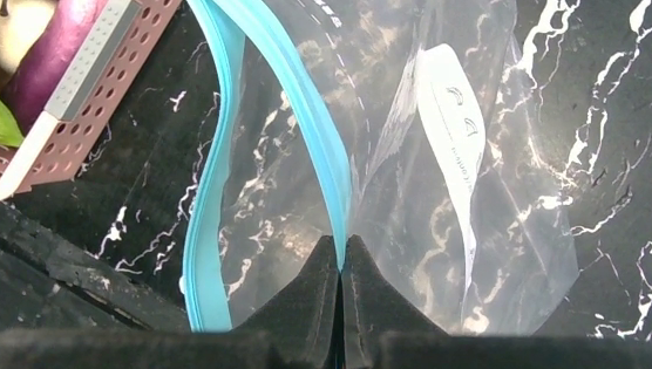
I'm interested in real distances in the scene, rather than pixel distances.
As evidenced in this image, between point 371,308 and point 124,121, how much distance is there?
32.7cm

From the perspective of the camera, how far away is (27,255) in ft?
1.276

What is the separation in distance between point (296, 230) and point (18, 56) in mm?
208

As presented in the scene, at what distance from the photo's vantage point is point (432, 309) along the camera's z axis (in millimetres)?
355

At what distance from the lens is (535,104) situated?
13.39 inches

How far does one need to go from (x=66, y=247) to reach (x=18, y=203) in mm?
49

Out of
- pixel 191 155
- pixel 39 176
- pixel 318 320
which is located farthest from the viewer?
pixel 191 155

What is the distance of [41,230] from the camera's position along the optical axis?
386 mm

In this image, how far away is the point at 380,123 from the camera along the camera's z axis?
0.352 meters

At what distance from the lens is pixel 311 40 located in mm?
353

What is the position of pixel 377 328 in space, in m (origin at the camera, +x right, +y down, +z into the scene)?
(0.008, 0.023, 0.082)

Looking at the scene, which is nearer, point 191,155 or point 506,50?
point 506,50

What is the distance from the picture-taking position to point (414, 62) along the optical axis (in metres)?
0.347

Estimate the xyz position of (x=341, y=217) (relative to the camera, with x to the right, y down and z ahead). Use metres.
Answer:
(0.004, 0.009, 0.138)

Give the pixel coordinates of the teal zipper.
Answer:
(300,94)

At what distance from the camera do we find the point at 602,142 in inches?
13.26

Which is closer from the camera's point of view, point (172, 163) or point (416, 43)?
point (416, 43)

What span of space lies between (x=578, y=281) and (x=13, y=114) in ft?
1.251
